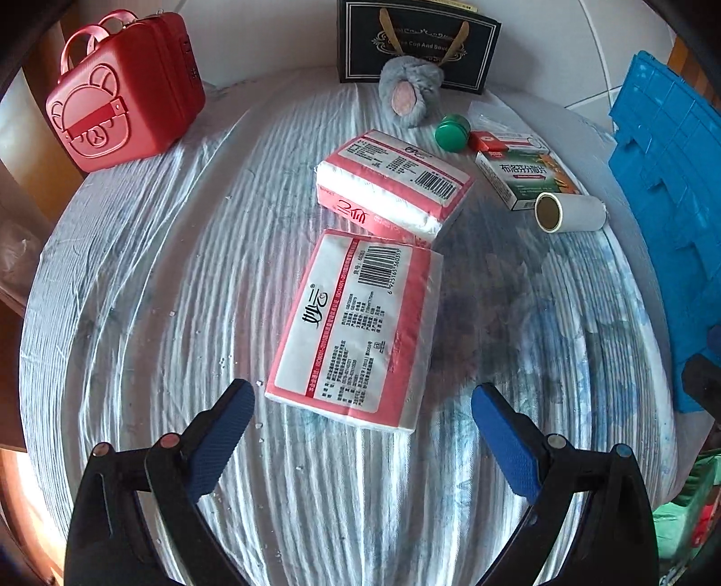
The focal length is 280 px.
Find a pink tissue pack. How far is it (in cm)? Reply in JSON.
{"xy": [351, 361], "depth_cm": 14.3}
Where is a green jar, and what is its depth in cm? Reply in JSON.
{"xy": [454, 129], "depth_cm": 26.1}
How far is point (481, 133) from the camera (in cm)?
28.5
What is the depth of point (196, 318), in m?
0.20
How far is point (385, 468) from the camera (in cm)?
16.3
